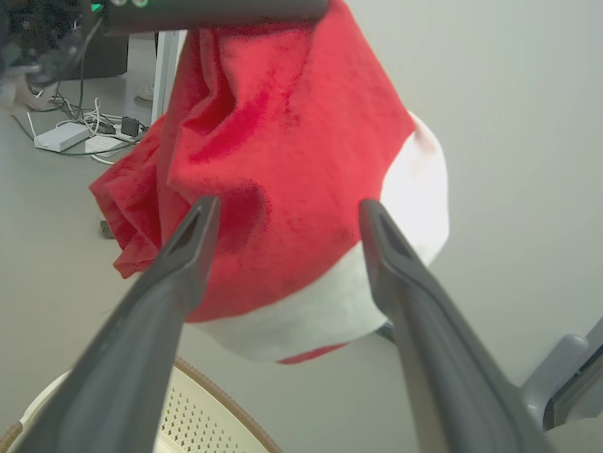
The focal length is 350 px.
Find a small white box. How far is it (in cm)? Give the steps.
Position in the image: (71, 133)
Edge pixels: (38, 148), (85, 127)
Apparent size = √((85 − 38)² + (148 − 127)²) = 51 px
True size ≈ 17.3 cm
Distance = focal length × true size / apparent size = 350 × 17.3 / 51 = 118.7 cm
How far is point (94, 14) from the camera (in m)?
0.098
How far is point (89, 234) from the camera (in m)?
0.857
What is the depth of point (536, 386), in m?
0.640
